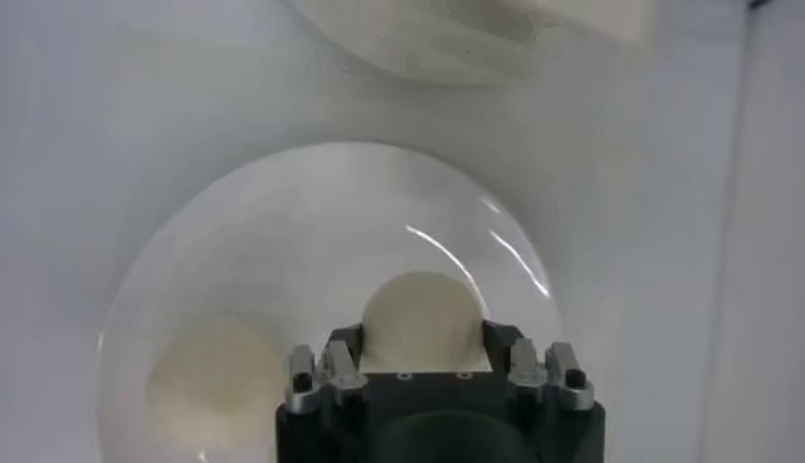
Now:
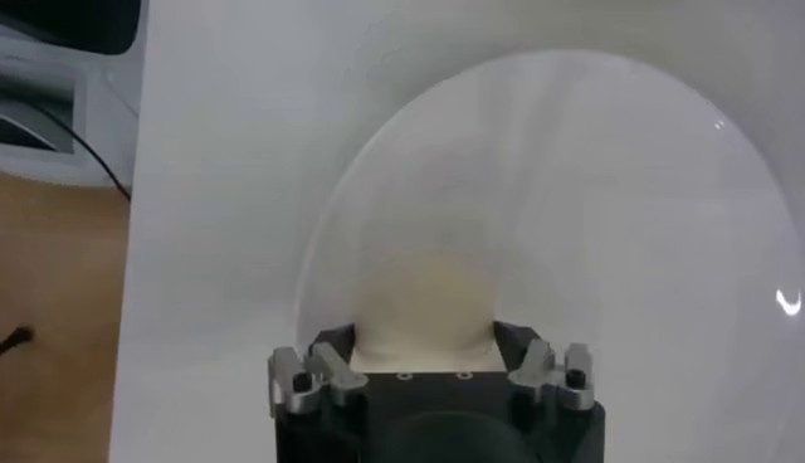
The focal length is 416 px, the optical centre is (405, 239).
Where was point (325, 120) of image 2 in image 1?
[136, 198]
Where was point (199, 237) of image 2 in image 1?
[6, 305]
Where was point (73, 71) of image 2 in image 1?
out of view
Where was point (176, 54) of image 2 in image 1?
out of view
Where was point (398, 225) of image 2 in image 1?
[199, 292]
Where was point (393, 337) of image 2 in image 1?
[194, 390]
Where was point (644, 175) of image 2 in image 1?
[428, 243]
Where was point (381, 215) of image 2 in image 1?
[181, 285]
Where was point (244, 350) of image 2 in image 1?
[53, 407]
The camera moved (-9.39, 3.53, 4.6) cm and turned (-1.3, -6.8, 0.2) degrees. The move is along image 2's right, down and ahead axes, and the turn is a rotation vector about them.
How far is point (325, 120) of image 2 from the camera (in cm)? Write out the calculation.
In image 1: (136, 198)
Lens distortion: small
Corrected for the turn = (136, 198) rotated by (1.3, 6.8, -0.2) degrees = (201, 192)
Disparity in x = 201 − 325 = -124 px
Pixels from centre = 201 − 405 = -204 px
Depth = (focal length × move right − pixels from centre × move ahead) / disparity = (416 × (-9.39) − (-204) × 4.6) / (-124) = (-3906.24 − (-938.4)) / (-124) = -2967.84 / (-124) = 23.9 cm
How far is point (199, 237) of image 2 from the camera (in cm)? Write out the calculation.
In image 1: (6, 305)
Lens distortion: small
Corrected for the turn = (6, 305) rotated by (1.3, 6.8, -0.2) degrees = (93, 291)
Disparity in x = 93 − 199 = -106 px
Pixels from centre = 93 − 405 = -312 px
Depth = (focal length × move right − pixels from centre × move ahead) / disparity = (416 × (-9.39) − (-312) × 4.6) / (-106) = (-3906.24 − (-1435.2)) / (-106) = -2471.04 / (-106) = 23.3 cm
